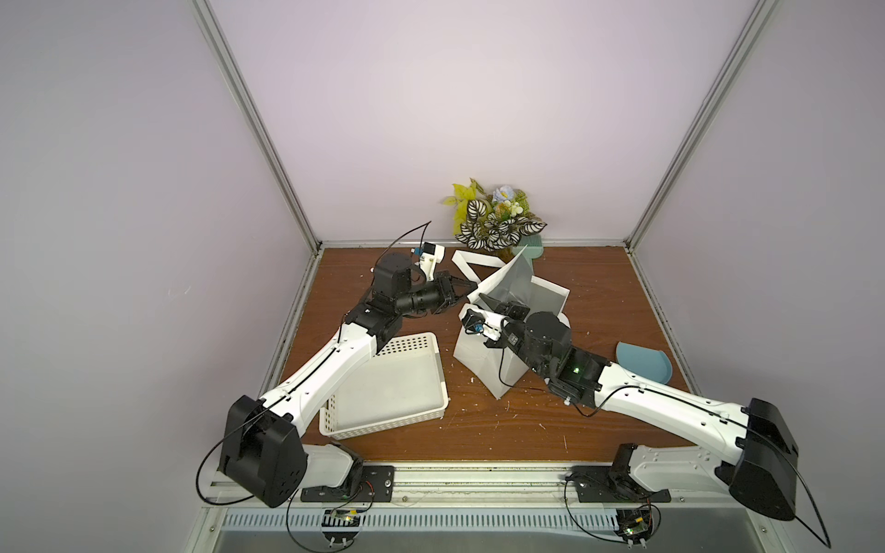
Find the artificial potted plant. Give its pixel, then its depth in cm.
(496, 221), 94.7 cm
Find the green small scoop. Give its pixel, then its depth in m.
(533, 249), 1.212 m
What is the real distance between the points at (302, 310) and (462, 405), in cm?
59.3
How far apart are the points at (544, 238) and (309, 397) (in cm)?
100.4
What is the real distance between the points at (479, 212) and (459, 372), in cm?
45.4
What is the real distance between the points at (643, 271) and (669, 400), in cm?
85.6
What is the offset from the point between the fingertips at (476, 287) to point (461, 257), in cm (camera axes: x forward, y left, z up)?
3.6, 3.3, 6.6
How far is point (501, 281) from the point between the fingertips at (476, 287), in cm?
8.7
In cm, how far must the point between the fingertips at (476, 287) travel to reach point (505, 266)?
9.5
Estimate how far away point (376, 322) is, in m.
0.573
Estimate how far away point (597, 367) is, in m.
0.543
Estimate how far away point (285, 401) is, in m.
0.440
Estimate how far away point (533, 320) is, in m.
0.543
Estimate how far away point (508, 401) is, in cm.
86.7
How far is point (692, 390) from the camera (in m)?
0.929
